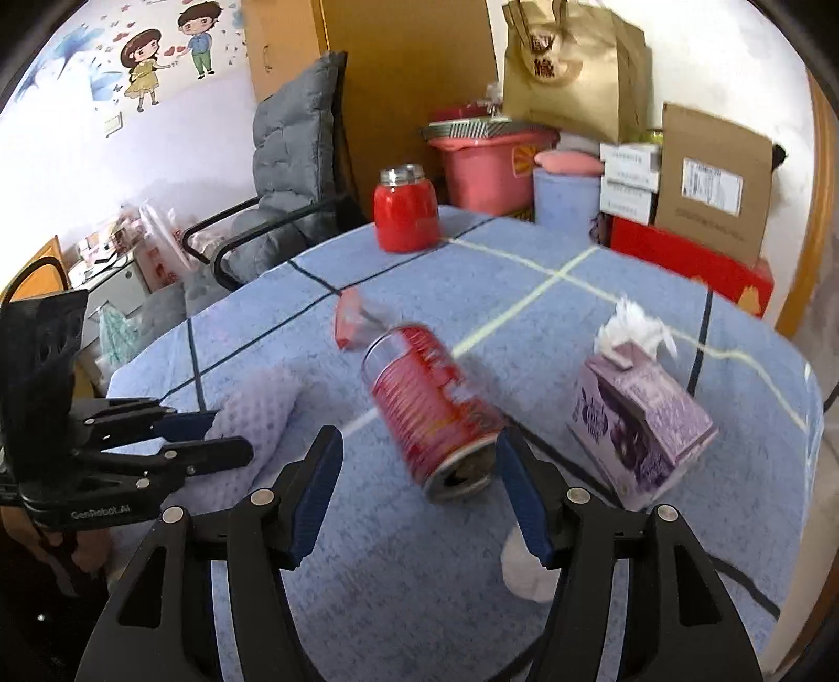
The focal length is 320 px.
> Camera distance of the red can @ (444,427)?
about 12.8 cm
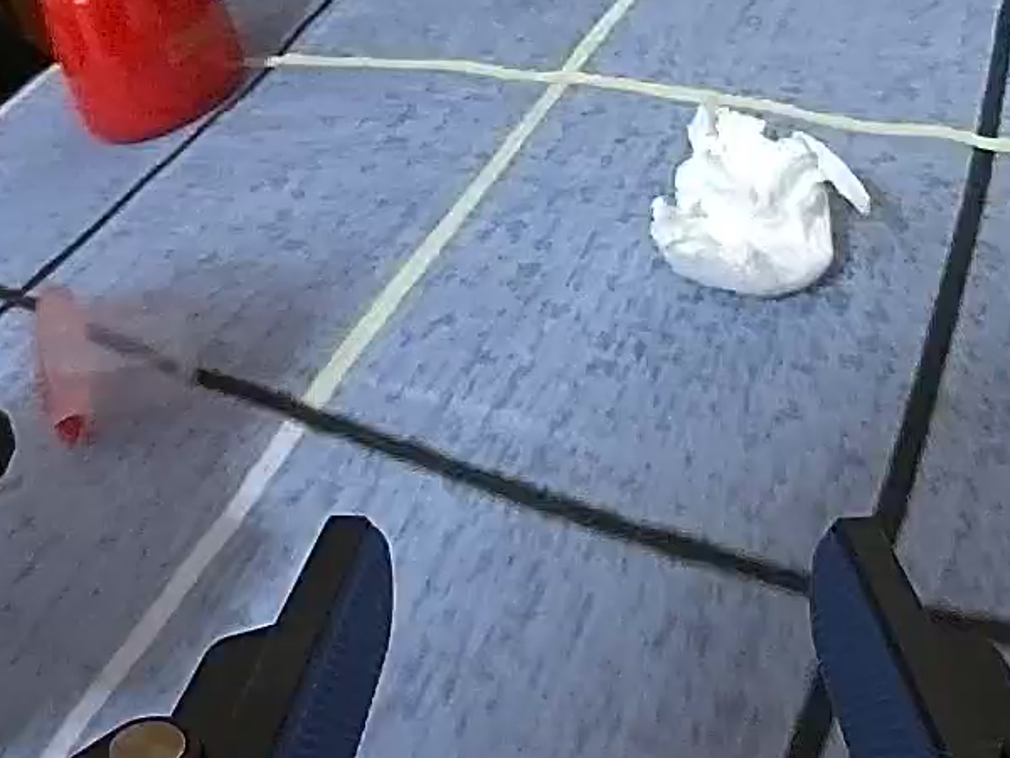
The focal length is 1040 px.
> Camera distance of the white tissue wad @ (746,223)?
about 26.8 cm
